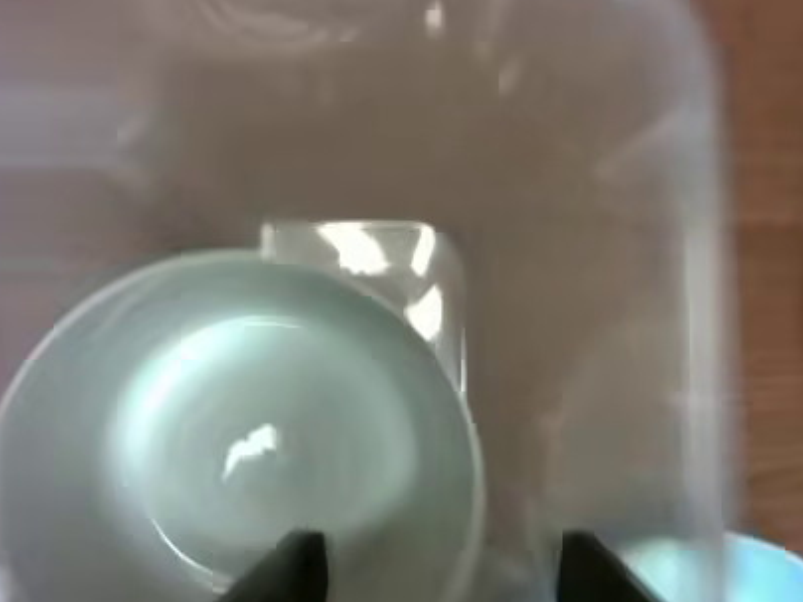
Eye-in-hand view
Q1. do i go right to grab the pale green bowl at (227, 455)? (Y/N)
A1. N.

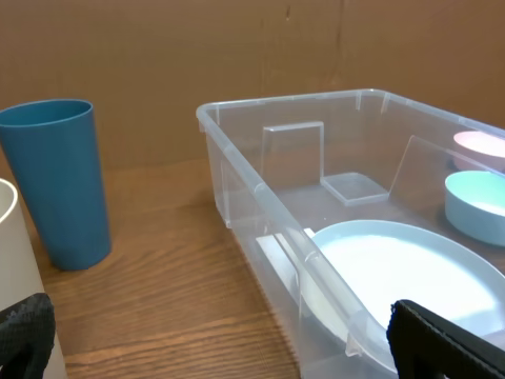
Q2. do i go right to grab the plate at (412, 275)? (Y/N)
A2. Y.

